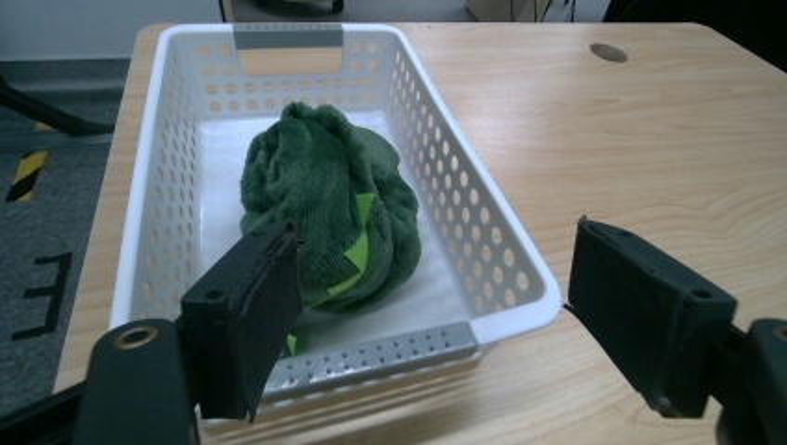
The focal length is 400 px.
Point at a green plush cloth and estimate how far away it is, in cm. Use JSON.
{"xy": [320, 180], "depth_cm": 17.3}
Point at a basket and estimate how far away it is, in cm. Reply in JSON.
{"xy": [479, 295], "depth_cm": 23.2}
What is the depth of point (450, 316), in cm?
24.1
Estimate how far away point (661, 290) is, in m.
0.07
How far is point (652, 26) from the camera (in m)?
0.60
